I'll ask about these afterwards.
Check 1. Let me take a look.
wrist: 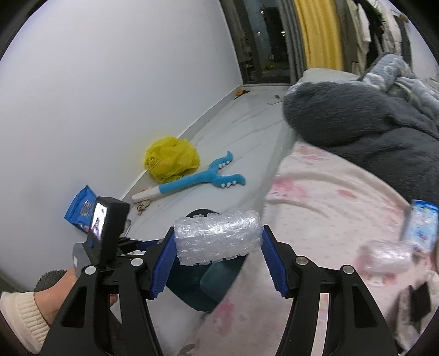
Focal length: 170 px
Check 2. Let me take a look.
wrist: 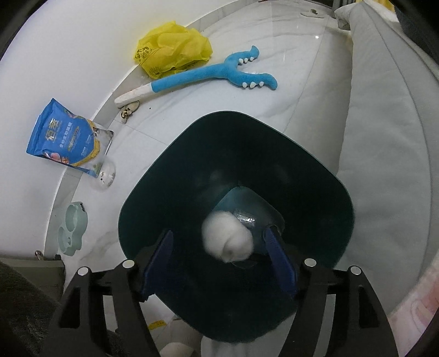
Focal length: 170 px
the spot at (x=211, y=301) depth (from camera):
19.6 cm.
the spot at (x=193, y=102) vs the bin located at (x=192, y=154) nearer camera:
The bin located at (x=192, y=154).
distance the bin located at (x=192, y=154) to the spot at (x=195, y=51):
58.5 cm.
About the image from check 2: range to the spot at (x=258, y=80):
49.6 cm.
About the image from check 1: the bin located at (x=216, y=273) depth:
57.0 cm.
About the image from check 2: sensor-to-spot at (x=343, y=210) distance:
14.2 cm.
